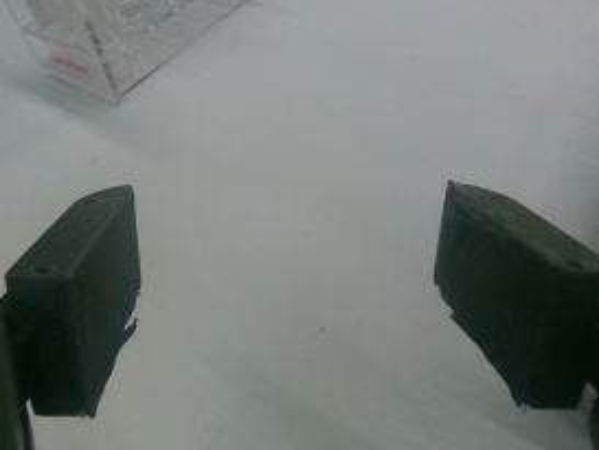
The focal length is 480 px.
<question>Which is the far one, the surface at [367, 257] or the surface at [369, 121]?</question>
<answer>The surface at [369, 121], it's more distant.</answer>
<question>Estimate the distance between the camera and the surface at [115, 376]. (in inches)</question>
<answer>Looks like 6.9 inches.</answer>
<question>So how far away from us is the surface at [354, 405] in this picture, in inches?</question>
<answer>Looks like 6.6 inches.</answer>
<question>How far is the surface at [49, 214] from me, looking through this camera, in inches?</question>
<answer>9.0 inches from the camera.</answer>
